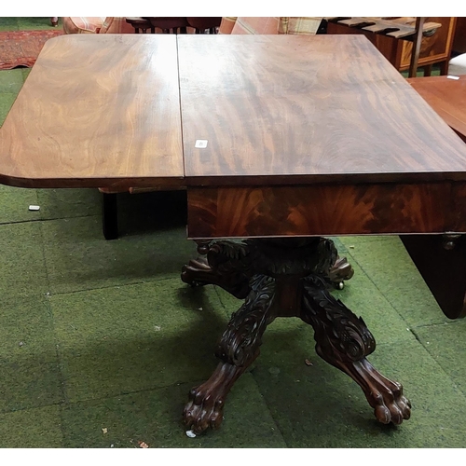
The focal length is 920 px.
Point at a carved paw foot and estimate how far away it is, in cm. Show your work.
Location: (210, 399)
Opposite edges: (191, 429), (231, 364)
Size in pixels = √((231 - 191)² + (429 - 364)²) = 76 px
Real size ≈ 19.4 cm
Depth = focal length × real size / size in pixels = 920 × 19.4 / 76 = 234.8 cm
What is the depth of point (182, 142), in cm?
202.4
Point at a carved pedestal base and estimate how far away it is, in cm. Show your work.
Location: (284, 295)
Opposite edges: (189, 264), (409, 404)
Size in pixels = √((409 - 189)² + (404 - 264)²) = 261 px
Real size ≈ 69.8 cm
Depth = focal length × real size / size in pixels = 920 × 69.8 / 261 = 246.0 cm
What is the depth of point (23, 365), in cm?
255.1
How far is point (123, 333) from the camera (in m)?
2.676
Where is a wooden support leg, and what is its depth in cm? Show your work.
Location: (350, 349)
Opposite edges: (304, 279), (401, 422)
Size in pixels = √((401 - 304)² + (422 - 279)²) = 173 px
Real size ≈ 45.4 cm
Depth = focal length × real size / size in pixels = 920 × 45.4 / 173 = 241.4 cm
